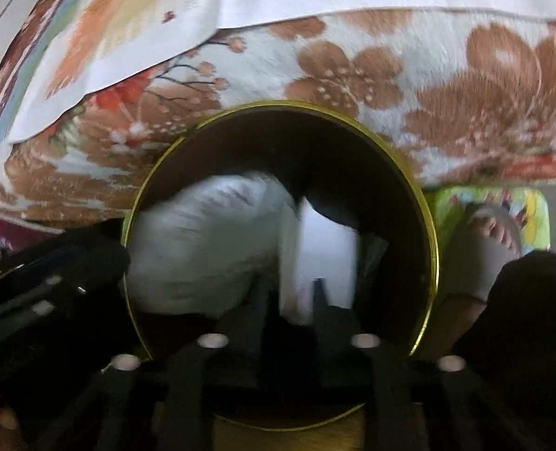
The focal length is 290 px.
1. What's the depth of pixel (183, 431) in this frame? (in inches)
That's 1.6 in.
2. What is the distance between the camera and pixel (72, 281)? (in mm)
100 mm.
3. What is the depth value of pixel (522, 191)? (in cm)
Maybe 33.2 cm.
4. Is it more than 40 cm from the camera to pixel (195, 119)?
No.
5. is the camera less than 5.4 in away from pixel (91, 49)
No.
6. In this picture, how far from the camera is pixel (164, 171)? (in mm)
233 mm from the camera.
